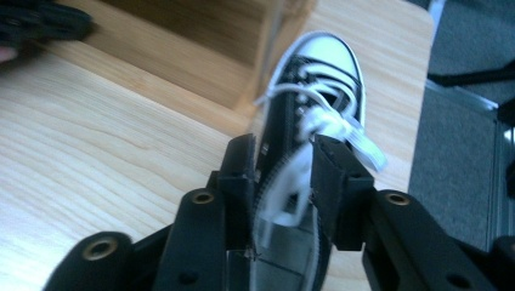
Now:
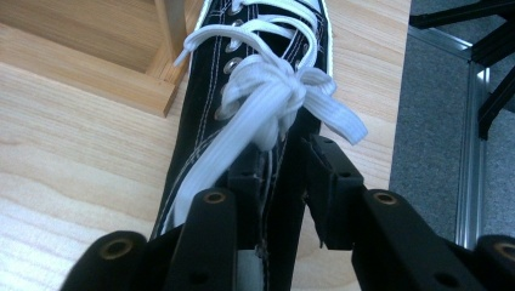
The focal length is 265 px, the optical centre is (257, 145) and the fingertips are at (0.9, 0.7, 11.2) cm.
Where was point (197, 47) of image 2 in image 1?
[274, 97]
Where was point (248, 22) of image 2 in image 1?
[309, 83]
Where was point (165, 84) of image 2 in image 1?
[245, 118]
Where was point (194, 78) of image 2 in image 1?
[272, 116]
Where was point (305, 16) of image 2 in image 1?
[348, 82]
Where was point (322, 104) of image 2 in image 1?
[357, 138]
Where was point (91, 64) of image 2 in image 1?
[198, 101]
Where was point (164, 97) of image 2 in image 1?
[243, 127]
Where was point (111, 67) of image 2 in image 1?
[210, 104]
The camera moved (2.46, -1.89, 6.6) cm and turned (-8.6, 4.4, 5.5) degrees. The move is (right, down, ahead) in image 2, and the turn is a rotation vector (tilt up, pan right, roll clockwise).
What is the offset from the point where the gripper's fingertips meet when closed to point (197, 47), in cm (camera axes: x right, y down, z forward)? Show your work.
Same point in image 1: (274, 97)
Lens distortion: small
Corrected for the turn = (274, 97) rotated by (8.6, -4.4, -5.5) degrees = (247, 54)
Parallax in x = 247 − 197 = 50 px
Pixels from centre = 247 − 257 = -10 px
Depth = (focal length × move right − pixels from centre × move ahead) / parallax = (265 × 2.46 − (-10) × 6.6) / 50 = (651.9 − (-66)) / 50 = 717.9 / 50 = 14.4 cm
Right of the camera = (x − centre x) × depth / focal length = (197 − 257) × 14.4 / 265 = -3.3 cm
Down from the camera = (y − centre y) × depth / focal length = (47 − 145) × 14.4 / 265 = -5.3 cm
Offset = (right, down, depth) − fingertips = (-3.3, -5.3, 14.4) − (0.9, 0.7, 11.2) = (-4.2, -6.0, 3.2) cm
Is that point where the fingertips would close? no
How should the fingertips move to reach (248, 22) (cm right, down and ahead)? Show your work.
Same point in image 1: (309, 83)
Lens distortion: small
Corrected for the turn = (309, 83) rotated by (8.6, -4.4, -5.5) degrees = (282, 36)
Parallax in x = 282 − 248 = 34 px
Pixels from centre = 282 − 257 = 25 px
Depth = (focal length × move right − pixels from centre × move ahead) / parallax = (265 × 2.46 − 25 × 6.6) / 34 = (651.9 − 165) / 34 = 486.9 / 34 = 14.3 cm
Right of the camera = (x − centre x) × depth / focal length = (248 − 257) × 14.3 / 265 = -0.5 cm
Down from the camera = (y − centre y) × depth / focal length = (22 − 145) × 14.3 / 265 = -6.6 cm
Offset = (right, down, depth) − fingertips = (-0.5, -6.6, 14.3) − (0.9, 0.7, 11.2) = (-1.4, -7.3, 3.1) cm
Is that point where the fingertips would close? no
